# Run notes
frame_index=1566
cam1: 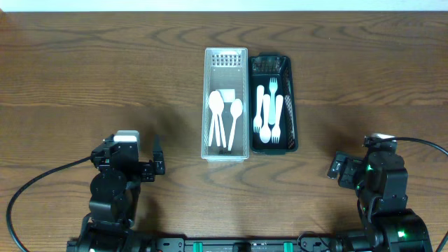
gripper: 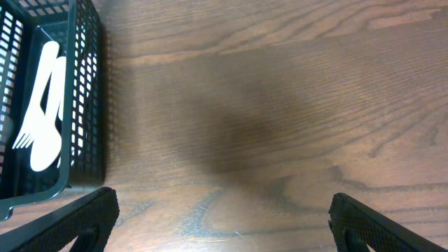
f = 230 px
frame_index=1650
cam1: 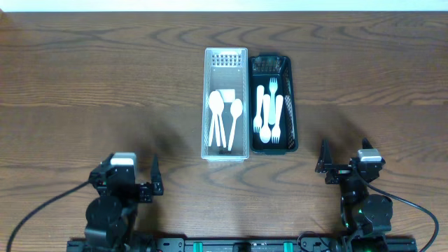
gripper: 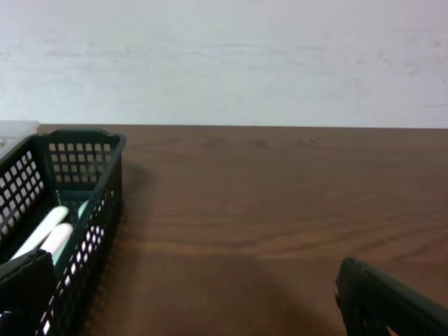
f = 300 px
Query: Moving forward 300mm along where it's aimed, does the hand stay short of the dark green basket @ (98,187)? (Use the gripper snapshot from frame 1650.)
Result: No
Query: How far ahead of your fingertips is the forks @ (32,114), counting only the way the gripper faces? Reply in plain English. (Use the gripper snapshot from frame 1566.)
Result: Along the gripper's pointing direction, the forks @ (32,114) lies ahead of the fingertips by 195mm.
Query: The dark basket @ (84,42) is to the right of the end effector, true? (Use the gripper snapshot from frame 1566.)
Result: No
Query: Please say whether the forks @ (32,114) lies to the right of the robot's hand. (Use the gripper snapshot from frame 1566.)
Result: No
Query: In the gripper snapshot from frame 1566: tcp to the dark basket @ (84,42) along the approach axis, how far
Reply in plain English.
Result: Depth-wise, along the approach, the dark basket @ (84,42) lies in front of the fingers by 213mm.
